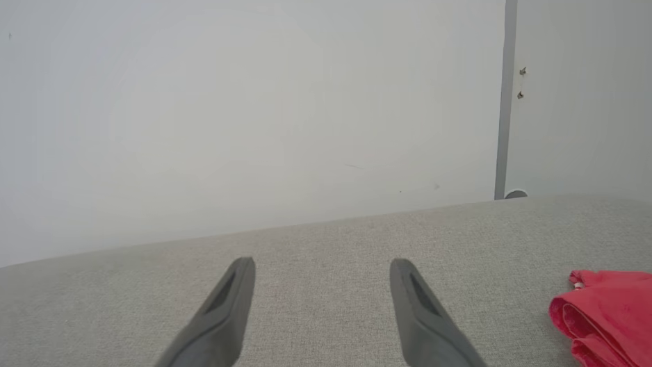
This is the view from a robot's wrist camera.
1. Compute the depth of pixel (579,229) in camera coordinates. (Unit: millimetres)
Approx. 363 mm.
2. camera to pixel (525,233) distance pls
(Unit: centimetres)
Approx. 37 cm.
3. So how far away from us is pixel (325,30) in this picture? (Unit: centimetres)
Approx. 54 cm.
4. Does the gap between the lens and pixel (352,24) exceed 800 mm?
No.
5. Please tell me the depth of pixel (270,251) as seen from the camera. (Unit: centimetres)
Approx. 41 cm.
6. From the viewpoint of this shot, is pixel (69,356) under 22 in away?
Yes.
